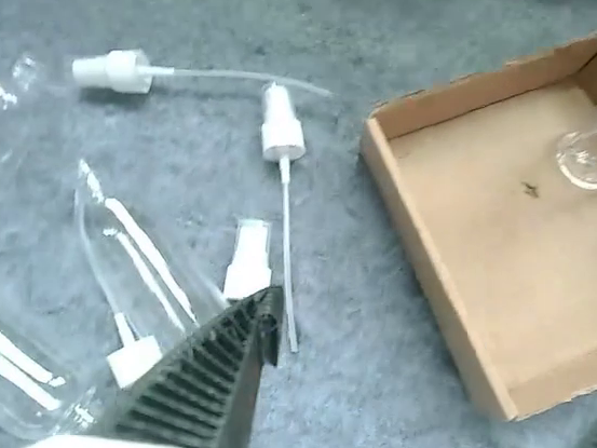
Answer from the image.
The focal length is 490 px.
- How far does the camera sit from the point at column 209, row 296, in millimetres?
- 263 millimetres
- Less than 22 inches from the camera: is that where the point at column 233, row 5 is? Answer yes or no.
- yes
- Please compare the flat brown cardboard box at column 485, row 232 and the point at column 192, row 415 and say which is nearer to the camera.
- the point at column 192, row 415
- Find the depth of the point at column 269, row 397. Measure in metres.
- 0.250 metres
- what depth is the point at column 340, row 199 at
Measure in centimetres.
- 27.7 centimetres
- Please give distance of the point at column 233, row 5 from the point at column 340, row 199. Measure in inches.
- 5.7 inches
